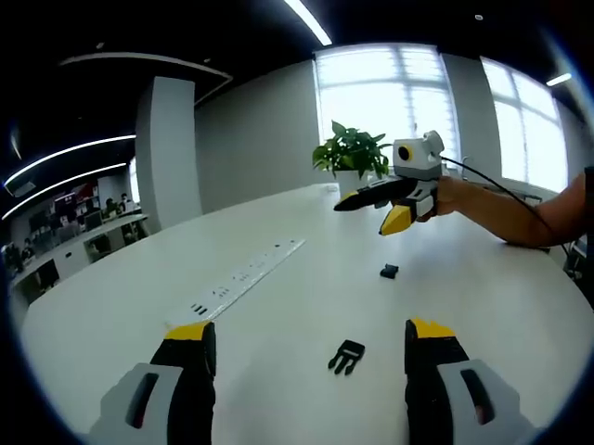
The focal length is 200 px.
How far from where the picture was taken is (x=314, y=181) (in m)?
2.360

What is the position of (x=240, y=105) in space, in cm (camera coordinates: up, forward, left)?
(188.5, 232.6, 95.9)

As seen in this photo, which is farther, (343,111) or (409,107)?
(343,111)

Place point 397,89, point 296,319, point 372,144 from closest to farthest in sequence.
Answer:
point 296,319
point 372,144
point 397,89

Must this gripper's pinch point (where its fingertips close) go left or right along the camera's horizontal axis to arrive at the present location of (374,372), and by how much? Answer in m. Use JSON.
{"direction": "right", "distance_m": 0.055}

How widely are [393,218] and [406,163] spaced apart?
10.7 cm

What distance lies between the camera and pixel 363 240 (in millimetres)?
373

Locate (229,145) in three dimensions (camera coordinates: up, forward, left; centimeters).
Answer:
(133.1, 259.0, 115.0)

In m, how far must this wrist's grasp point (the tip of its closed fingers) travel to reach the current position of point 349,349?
0.061

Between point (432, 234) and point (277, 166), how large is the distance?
2.352m

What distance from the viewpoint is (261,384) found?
0.371ft

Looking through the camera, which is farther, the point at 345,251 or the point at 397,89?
the point at 397,89

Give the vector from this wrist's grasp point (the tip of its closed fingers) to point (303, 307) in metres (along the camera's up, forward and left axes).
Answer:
(-0.030, 0.080, 0.001)

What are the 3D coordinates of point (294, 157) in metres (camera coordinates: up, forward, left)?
(0.957, 2.338, 0.143)

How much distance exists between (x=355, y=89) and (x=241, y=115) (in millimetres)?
1613

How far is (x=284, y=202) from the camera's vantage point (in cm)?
89.0

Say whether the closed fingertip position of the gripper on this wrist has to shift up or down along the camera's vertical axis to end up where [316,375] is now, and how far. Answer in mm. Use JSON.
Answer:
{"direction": "down", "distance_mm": 57}

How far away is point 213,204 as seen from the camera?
303.5 centimetres

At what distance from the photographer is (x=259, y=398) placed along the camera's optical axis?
10.1 cm

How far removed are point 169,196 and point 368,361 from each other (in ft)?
8.095

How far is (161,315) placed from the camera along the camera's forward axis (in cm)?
18.2

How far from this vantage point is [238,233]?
0.492 m

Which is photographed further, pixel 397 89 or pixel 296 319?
pixel 397 89

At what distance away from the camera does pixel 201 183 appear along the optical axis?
3000mm

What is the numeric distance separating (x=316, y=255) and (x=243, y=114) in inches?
111.66

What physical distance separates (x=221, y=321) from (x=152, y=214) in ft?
7.932

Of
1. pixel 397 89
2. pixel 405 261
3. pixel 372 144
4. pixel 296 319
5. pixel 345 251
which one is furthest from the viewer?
pixel 397 89
